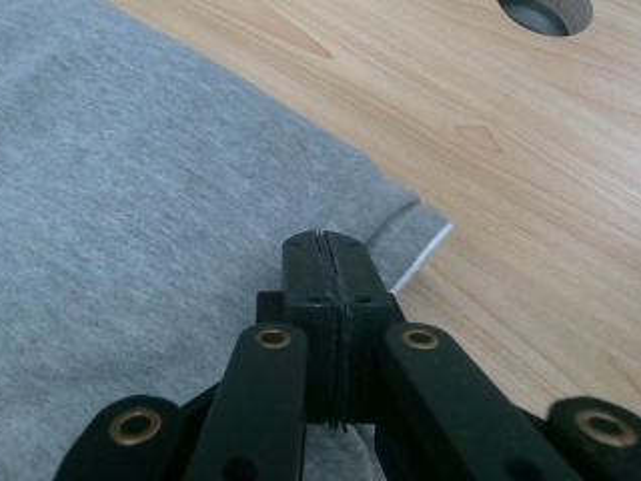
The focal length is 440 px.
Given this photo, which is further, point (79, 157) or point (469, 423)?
point (79, 157)

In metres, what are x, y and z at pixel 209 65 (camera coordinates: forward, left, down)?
(0.173, 0.045, -0.071)

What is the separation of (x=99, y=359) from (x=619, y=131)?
0.226 metres

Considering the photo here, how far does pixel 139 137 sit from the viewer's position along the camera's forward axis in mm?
157

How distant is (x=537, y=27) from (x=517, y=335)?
0.520 feet

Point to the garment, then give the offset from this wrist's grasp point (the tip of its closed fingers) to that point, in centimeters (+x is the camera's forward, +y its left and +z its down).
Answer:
(61,229), offset (2.1, 8.3, -1.0)

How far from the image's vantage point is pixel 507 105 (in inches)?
7.87

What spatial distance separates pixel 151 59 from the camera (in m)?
0.169

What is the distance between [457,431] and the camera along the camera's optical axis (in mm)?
52

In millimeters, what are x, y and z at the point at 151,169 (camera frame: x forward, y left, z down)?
(153, 62, -26)

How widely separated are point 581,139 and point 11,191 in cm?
22.8

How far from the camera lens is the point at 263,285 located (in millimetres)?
133

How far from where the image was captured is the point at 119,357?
0.365 feet

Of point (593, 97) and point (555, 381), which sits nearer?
point (555, 381)

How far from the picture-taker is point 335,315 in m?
0.079

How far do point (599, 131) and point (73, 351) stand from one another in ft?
0.732

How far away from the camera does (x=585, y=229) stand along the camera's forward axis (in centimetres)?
18.0

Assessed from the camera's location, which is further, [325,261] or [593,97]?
[593,97]
